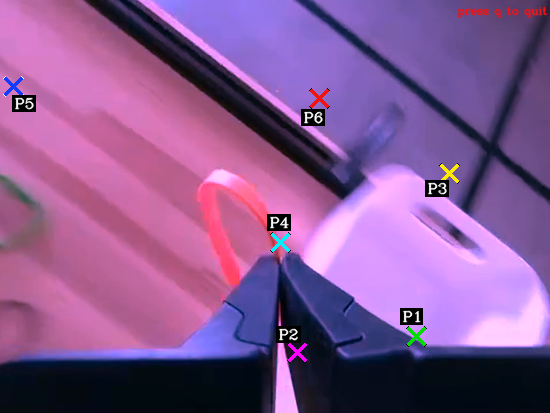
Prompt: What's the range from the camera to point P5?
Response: Approx. 25.9 cm.

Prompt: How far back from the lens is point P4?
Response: Approx. 29.3 cm.

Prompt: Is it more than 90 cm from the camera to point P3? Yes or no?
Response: Yes.

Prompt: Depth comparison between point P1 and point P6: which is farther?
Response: Point P6.

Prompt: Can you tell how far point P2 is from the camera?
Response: Approx. 8.1 cm.

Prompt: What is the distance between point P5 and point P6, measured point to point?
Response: Approx. 134.1 cm.

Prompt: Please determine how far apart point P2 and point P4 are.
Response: Approx. 21.2 cm.

